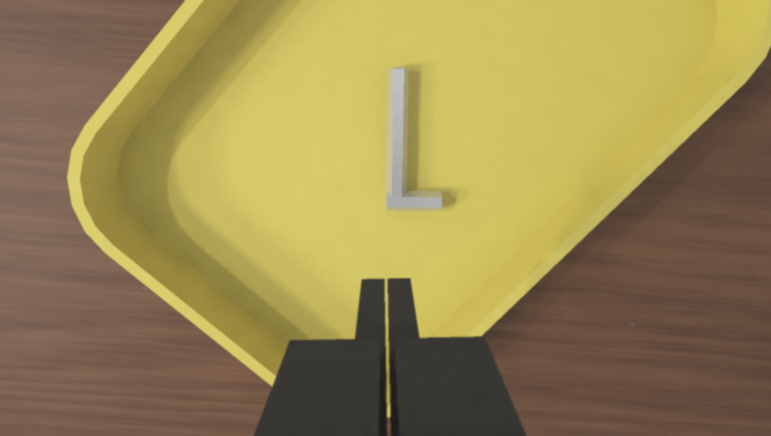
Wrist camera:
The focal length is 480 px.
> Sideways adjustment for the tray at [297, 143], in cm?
3.7 cm left, roughly.
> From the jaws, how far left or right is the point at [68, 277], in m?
My estimate is 0.145 m left.
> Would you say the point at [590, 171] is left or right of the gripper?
That's right.
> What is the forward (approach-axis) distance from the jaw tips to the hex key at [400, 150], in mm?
Still 83 mm.
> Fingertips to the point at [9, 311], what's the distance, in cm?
That's about 19.9 cm.
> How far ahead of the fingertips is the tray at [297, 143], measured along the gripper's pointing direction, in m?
Still 0.090 m.
